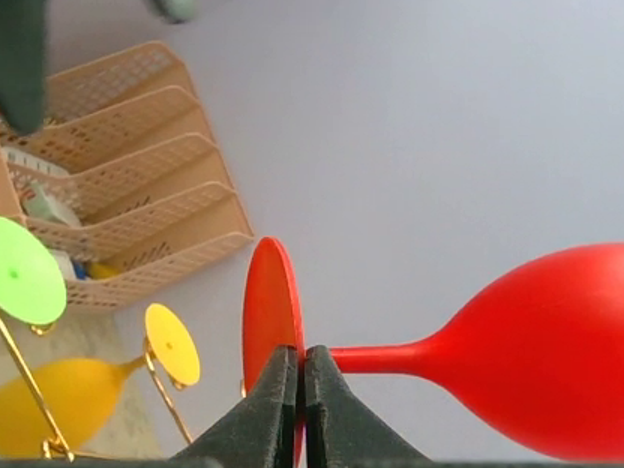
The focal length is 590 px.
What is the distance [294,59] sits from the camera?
0.933 metres

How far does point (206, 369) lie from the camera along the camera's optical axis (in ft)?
2.946

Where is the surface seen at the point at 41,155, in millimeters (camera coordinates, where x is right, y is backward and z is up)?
(-414, -907, 119)

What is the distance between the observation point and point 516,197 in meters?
0.805

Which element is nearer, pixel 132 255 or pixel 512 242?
pixel 512 242

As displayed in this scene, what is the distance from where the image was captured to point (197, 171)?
0.933m

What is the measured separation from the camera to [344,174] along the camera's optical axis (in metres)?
0.885

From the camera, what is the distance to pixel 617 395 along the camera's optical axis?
17.2 centimetres

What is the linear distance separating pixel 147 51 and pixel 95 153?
0.603 feet

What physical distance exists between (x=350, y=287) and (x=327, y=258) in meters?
0.054

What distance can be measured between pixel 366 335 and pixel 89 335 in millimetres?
413

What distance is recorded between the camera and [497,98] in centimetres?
83.5

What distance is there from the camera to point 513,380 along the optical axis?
0.179 meters

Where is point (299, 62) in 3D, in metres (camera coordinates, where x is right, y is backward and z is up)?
(-0.020, -0.930, 0.261)

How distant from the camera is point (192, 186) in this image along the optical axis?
0.931 m

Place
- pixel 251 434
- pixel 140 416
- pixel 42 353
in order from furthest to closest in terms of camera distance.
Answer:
pixel 140 416 > pixel 42 353 > pixel 251 434

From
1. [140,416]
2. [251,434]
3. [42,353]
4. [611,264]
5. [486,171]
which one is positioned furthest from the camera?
[140,416]

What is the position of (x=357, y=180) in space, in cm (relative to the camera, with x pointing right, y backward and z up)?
(6.7, -87.8, 7.6)

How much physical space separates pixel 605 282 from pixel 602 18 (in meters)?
0.755

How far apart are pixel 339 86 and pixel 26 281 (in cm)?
64.0

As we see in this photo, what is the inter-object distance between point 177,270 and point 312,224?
0.214 m

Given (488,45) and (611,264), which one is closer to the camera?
(611,264)
